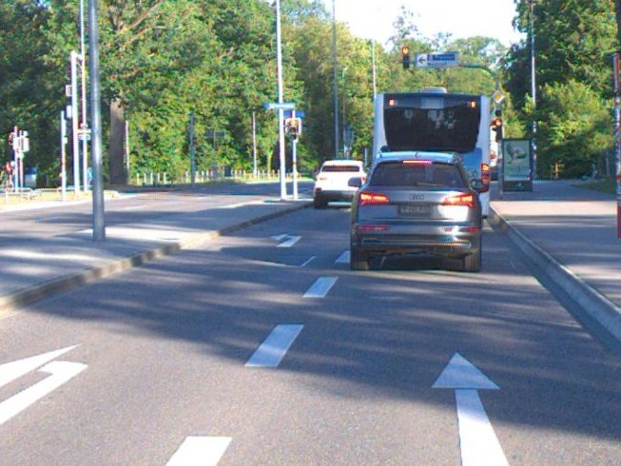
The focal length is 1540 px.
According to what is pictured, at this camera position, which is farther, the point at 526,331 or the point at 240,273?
the point at 240,273

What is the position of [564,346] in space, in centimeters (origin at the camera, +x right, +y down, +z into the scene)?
(216, 93, 1300)

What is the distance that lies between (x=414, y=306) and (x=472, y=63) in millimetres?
46492

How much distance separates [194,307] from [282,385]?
5690 mm

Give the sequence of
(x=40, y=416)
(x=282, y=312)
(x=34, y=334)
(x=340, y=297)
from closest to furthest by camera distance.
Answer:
(x=40, y=416) < (x=34, y=334) < (x=282, y=312) < (x=340, y=297)

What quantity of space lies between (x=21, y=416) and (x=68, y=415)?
347mm

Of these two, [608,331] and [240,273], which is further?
[240,273]

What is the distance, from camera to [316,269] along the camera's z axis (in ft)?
72.2

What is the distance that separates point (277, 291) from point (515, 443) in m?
9.60

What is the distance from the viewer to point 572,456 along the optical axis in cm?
806

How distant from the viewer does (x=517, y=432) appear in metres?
8.79

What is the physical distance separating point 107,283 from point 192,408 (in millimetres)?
9460

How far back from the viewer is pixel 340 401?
995cm

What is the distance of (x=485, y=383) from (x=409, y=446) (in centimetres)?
243

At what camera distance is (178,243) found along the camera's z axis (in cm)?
2643

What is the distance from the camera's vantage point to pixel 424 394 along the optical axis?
1024 centimetres

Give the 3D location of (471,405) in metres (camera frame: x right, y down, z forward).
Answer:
(1.03, 1.06, 9.86)

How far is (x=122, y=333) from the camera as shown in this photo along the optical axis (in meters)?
13.8

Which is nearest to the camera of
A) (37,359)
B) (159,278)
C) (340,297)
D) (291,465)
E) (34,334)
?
(291,465)

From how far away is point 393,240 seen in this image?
2105cm

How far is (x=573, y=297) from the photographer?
17621mm

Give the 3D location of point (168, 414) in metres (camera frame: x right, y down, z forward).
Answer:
(-0.85, 1.04, 9.44)

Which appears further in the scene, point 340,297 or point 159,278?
point 159,278
